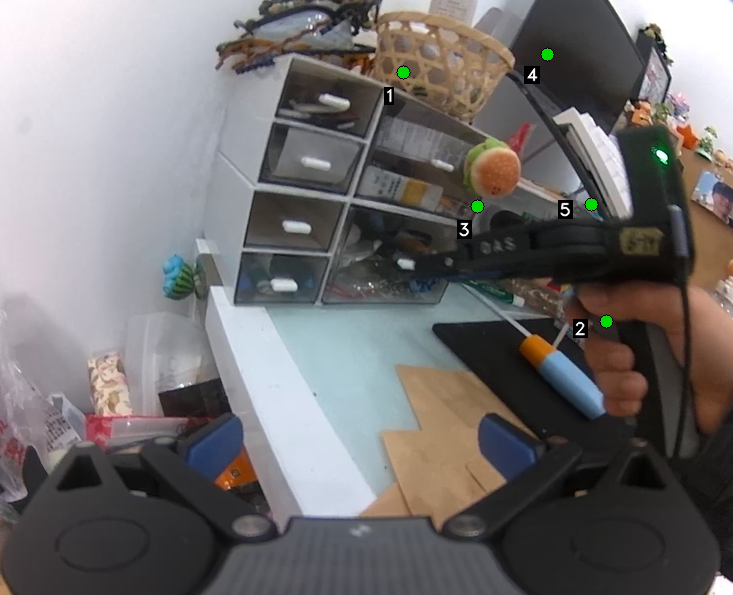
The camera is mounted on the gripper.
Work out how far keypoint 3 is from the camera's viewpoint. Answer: Around 0.35 meters
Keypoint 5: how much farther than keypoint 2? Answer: Around 0.17 meters
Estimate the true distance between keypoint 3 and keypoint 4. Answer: Around 0.30 meters
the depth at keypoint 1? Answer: Around 0.24 meters
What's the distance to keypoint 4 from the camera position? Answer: Around 0.39 meters
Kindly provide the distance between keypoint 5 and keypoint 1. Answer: Around 0.26 meters
